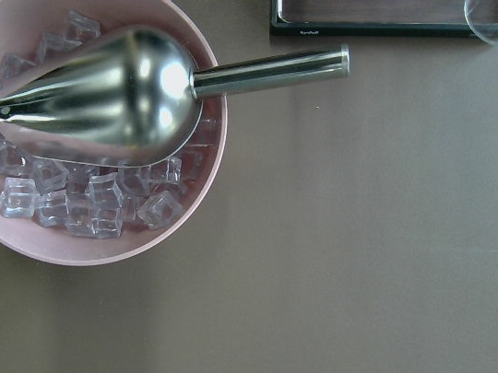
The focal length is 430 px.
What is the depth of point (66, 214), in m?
0.336
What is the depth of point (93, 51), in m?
0.283
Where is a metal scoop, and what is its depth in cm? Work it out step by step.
Pixel: (117, 103)
Edges: (146, 28), (192, 131)
Span in the image = sqrt((192 - 146)^2 + (131 - 28)^2) = 113 px
Actual span: about 7.2 cm
Distance from the camera = focal length * actual span / span in the image = 430 * 7.2 / 113 = 27.4 cm
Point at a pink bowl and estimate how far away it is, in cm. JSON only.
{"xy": [9, 25], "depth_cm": 30.9}
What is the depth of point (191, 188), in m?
0.324
